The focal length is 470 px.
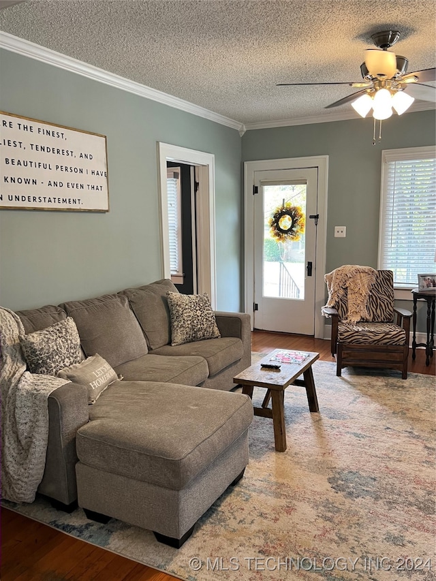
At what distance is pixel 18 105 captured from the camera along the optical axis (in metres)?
2.94

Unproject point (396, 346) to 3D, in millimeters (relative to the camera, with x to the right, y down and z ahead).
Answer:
(1538, 480, 4008)

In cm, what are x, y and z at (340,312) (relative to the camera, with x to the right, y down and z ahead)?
(119, 21, 454)

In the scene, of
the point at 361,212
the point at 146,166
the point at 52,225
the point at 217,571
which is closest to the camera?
the point at 217,571

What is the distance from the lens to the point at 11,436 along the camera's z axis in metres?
2.26

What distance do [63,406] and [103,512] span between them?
0.52 m

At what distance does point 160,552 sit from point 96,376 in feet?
3.22

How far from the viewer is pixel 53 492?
7.44ft

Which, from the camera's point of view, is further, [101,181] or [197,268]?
[197,268]

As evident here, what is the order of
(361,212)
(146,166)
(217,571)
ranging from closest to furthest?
(217,571) < (146,166) < (361,212)

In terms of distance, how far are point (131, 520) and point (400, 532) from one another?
1.22 meters

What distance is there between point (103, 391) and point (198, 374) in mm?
749

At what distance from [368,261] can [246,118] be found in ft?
6.96

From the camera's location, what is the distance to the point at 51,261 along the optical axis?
10.6 feet

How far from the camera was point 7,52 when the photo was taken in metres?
2.85

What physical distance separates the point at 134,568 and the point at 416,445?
1.86 meters

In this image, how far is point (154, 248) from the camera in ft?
14.0

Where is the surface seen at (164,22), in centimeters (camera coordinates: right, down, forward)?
(-31, -153, 267)

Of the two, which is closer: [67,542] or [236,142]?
[67,542]

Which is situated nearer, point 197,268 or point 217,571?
point 217,571

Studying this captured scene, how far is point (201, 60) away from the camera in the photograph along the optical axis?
3.30m

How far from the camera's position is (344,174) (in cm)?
521

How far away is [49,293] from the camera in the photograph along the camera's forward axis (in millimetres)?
3223
